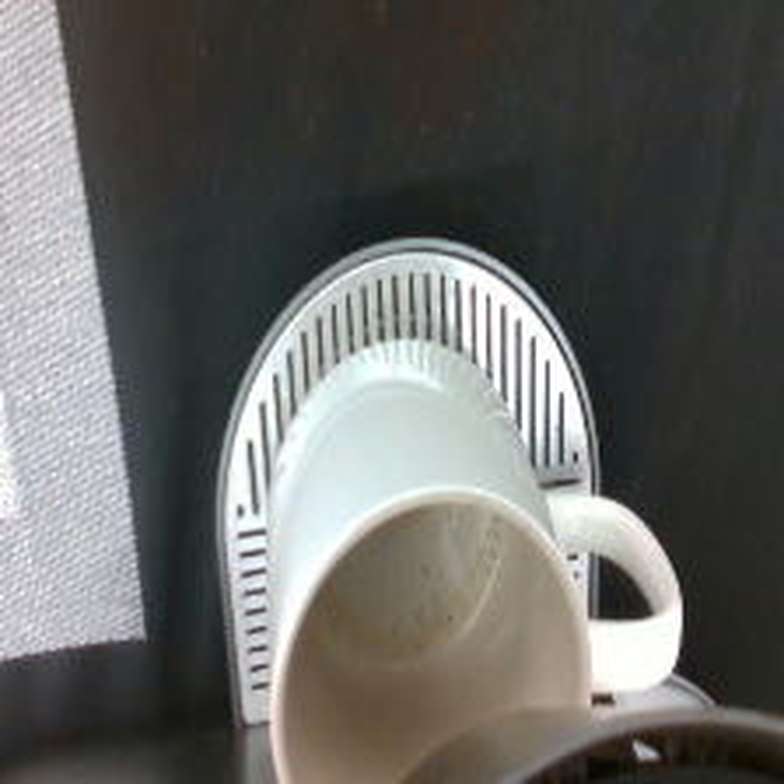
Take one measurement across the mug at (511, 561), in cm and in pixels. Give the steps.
True size ≈ 13.3 cm
Edge pixels: (271, 561), (666, 561)
Size in pixels = 666 − 271 = 395 px
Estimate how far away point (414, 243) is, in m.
0.311
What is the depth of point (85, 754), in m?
0.348
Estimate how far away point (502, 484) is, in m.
0.248
